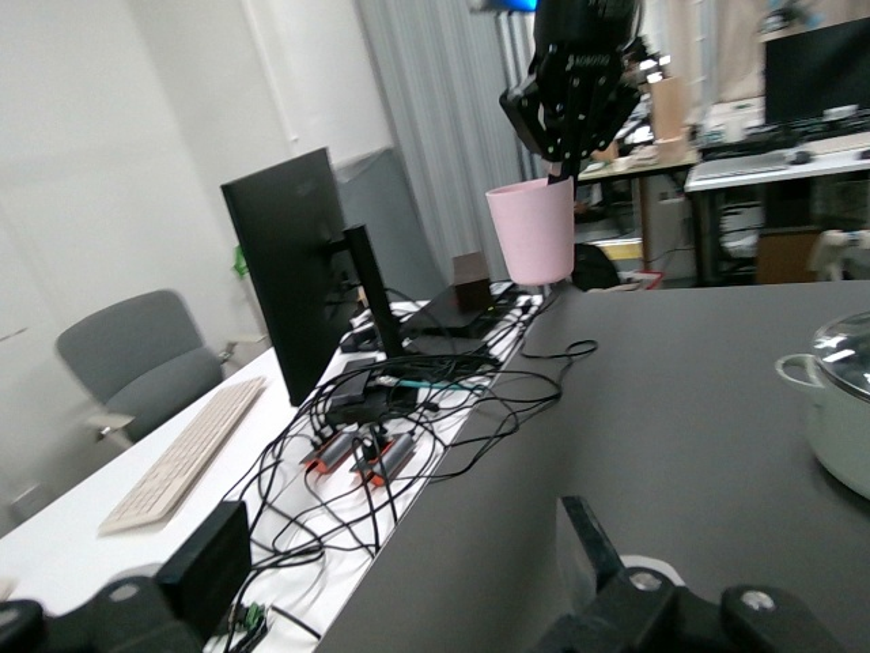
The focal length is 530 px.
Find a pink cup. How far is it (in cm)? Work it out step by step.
Location: (533, 211)
Opposite edges: (496, 231), (572, 231)
Span in pixels = 572 - 496 = 76 px
True span: about 7.2 cm
Depth = focal length * true span / span in pixels = 530 * 7.2 / 76 = 50.2 cm
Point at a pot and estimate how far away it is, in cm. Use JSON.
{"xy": [835, 384], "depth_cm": 54.0}
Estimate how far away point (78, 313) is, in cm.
201.2
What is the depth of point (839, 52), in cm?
199.0
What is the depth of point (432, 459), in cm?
80.3
